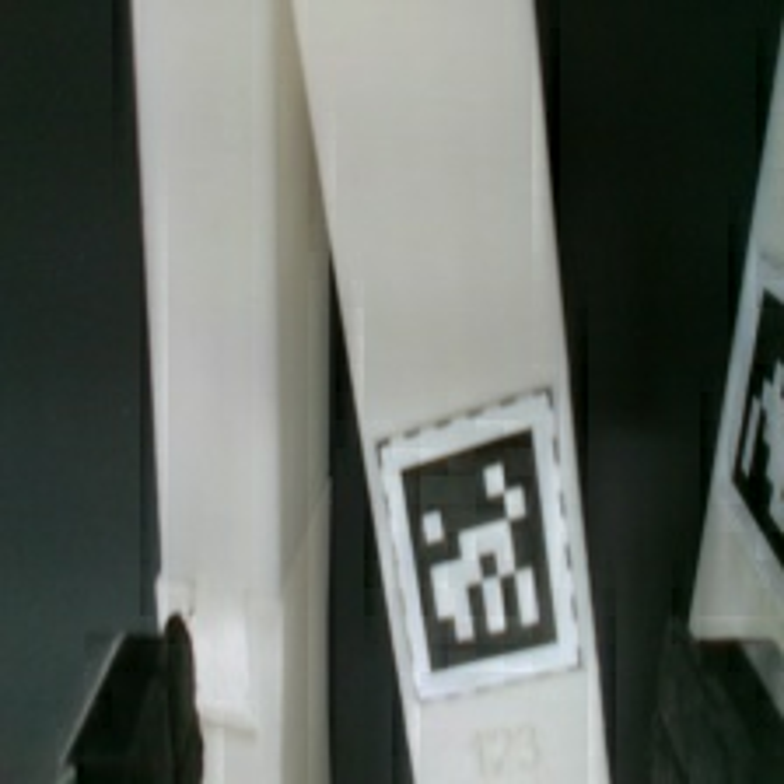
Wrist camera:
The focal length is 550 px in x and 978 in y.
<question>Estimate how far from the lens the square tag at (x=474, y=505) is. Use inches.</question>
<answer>Around 3.2 in</answer>
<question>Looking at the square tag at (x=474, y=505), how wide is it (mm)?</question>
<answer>Around 25 mm</answer>
